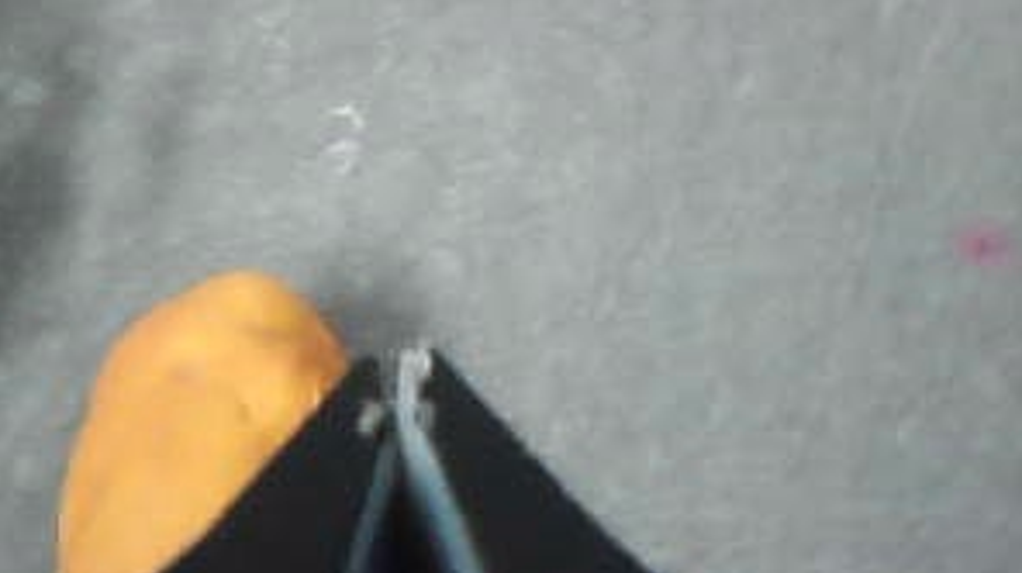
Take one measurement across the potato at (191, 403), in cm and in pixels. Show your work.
Actual span: about 7.0 cm
Edges: (56, 559), (292, 288)
Span in the image = sqrt((292 - 56)^2 + (559 - 288)^2) = 359 px
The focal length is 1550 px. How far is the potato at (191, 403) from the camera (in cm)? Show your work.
Distance from the camera = focal length * actual span / span in the image = 1550 * 7.0 / 359 = 30.2 cm
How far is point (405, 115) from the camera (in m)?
0.403
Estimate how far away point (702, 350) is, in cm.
33.4
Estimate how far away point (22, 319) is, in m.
0.409
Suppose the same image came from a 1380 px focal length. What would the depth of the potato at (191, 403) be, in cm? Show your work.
Distance from the camera = focal length * actual span / span in the image = 1380 * 7.0 / 359 = 26.9 cm
